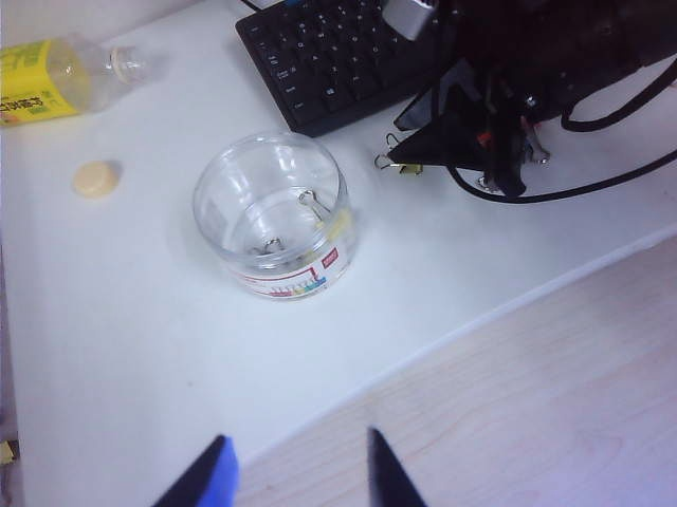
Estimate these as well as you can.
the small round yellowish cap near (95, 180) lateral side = left
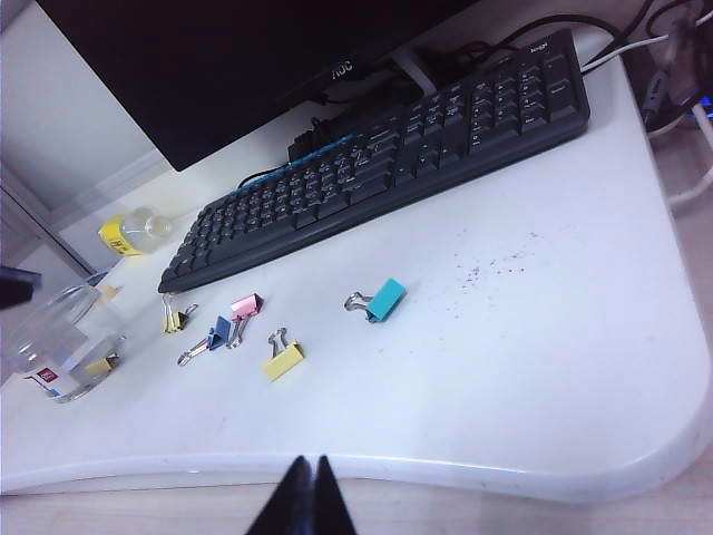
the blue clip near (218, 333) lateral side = left
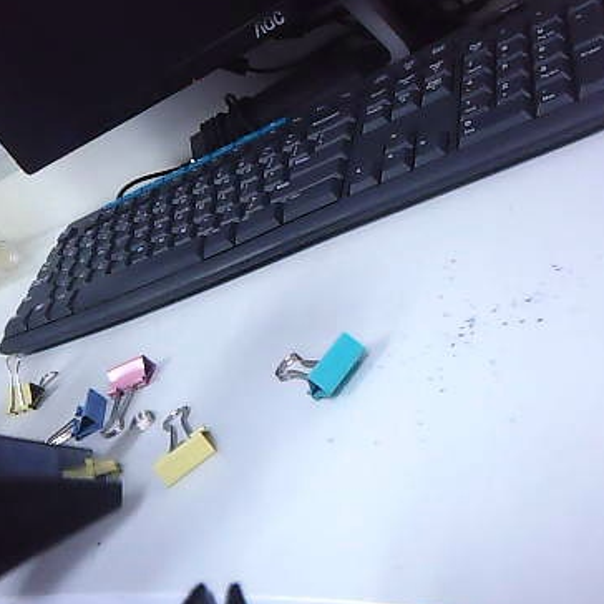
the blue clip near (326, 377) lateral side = right
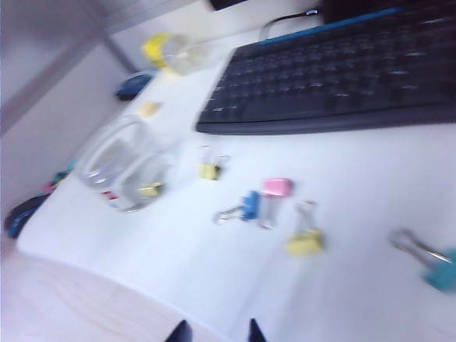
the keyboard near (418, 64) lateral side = right
